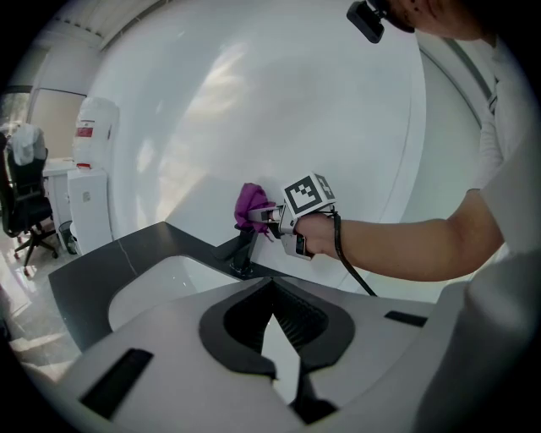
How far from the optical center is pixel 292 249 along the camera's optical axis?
0.267 meters

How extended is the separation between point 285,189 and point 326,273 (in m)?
0.397

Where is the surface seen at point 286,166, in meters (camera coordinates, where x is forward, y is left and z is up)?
(0.382, -0.050, 0.159)

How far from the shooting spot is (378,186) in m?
0.355

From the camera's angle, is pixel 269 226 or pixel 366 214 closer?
pixel 269 226

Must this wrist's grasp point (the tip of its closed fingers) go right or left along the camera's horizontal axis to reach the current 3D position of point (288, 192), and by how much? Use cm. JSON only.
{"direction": "right", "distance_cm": 2.5}

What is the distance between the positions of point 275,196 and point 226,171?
0.189 metres

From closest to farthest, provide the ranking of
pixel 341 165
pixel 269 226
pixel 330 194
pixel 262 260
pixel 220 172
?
pixel 330 194 < pixel 269 226 < pixel 341 165 < pixel 220 172 < pixel 262 260

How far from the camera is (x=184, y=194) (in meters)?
0.449

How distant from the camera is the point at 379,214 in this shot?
1.237ft

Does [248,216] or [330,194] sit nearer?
[330,194]

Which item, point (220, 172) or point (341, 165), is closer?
point (341, 165)

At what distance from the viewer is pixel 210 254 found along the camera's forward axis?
1.437 feet

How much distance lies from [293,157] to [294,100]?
0.196 meters

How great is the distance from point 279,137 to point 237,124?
0.151m

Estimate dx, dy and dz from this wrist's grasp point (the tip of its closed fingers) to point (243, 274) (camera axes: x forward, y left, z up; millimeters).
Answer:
(306, 102, -147)

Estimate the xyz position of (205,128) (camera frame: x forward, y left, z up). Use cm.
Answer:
(37.4, 23.4, 31.9)

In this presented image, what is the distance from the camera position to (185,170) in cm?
42.4

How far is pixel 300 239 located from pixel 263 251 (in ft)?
0.809

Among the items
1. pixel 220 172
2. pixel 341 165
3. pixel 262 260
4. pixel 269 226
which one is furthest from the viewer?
pixel 262 260

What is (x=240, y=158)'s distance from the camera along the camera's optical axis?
0.393 metres

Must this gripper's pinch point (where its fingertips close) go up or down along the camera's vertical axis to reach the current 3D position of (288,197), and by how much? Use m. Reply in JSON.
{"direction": "up", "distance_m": 0.090}

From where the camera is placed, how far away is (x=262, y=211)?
286 mm

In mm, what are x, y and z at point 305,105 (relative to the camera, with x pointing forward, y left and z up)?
(320, -109, 353)

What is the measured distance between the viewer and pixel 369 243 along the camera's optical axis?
16.9cm

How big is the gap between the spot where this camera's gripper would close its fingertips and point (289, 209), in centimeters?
14.5

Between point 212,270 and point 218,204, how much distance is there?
232mm
